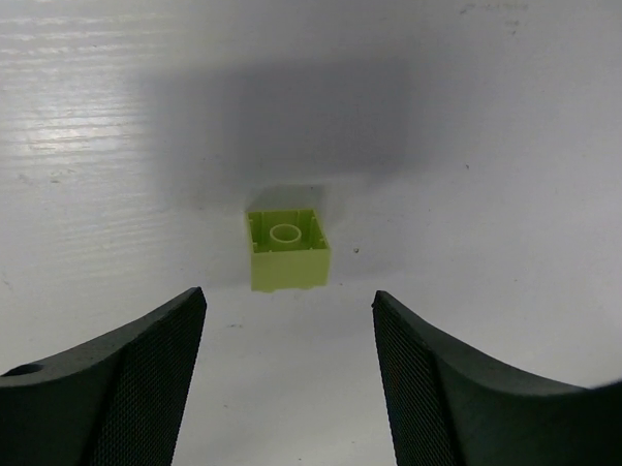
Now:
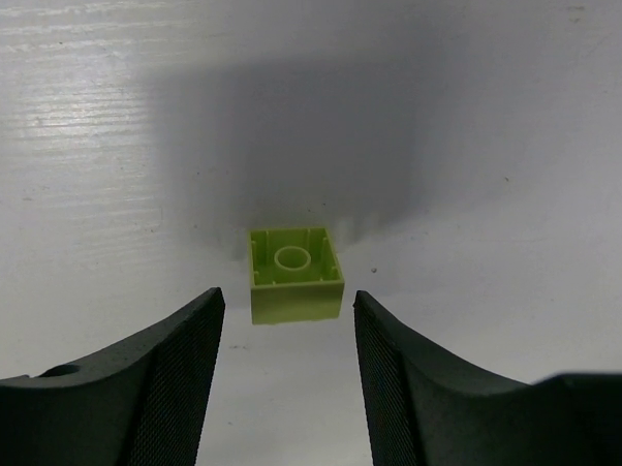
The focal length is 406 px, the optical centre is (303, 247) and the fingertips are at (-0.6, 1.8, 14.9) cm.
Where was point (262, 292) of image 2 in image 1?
[261, 259]
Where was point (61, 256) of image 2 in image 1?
[74, 237]
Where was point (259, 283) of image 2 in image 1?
[258, 251]
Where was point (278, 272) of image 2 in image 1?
[273, 243]
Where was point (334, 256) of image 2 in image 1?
[321, 231]
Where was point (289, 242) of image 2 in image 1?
[282, 220]
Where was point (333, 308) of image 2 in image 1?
[322, 275]
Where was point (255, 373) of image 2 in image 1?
[250, 353]
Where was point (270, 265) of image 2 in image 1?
[266, 238]
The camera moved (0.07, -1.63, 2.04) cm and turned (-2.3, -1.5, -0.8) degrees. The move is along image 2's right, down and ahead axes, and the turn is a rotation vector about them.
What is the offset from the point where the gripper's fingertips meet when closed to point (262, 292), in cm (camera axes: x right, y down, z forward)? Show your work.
Same point in image 1: (261, 259)
Lens distortion: small
Corrected for the turn = (261, 259) rotated by (2.3, 1.5, 0.8) degrees = (272, 242)
Parallax in y = 242 - 292 = -50 px
Pixels from centre = 242 - 247 = -5 px
Depth = (focal length * move down - pixels from centre * move ahead) / parallax = (406 * (-1.63) - (-5) * 2.04) / (-50) = (-661.78 - (-10.2)) / (-50) = -651.58 / (-50) = 13.0 cm
Right of the camera = (x - centre x) * depth / focal length = (262 - 303) * 13.0 / 406 = -1.3 cm
Down from the camera = (y - centre y) * depth / focal length = (292 - 247) * 13.0 / 406 = 1.4 cm
Offset = (right, down, depth) - fingertips = (-1.3, 1.4, 13.0) - (-0.6, 1.8, 14.9) = (-0.7, -0.4, -1.9) cm
Would the fingertips close on that exact spot? maybe
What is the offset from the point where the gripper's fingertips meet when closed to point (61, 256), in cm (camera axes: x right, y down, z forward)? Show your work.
Same point in image 1: (74, 237)
Lens distortion: small
Corrected for the turn = (74, 237) rotated by (2.3, 1.5, 0.8) degrees = (88, 218)
Parallax in y = 218 - 256 = -38 px
Pixels from centre = 218 - 247 = -29 px
Depth = (focal length * move down - pixels from centre * move ahead) / parallax = (406 * (-1.63) - (-29) * 2.04) / (-38) = (-661.78 - (-59.16)) / (-38) = -602.62 / (-38) = 15.9 cm
Right of the camera = (x - centre x) * depth / focal length = (61 - 303) * 15.9 / 406 = -9.5 cm
Down from the camera = (y - centre y) * depth / focal length = (256 - 247) * 15.9 / 406 = 0.4 cm
Offset = (right, down, depth) - fingertips = (-9.5, 0.4, 15.9) - (-0.6, 1.8, 14.9) = (-8.9, -1.4, 1.0) cm
Would the fingertips close on that exact spot? no
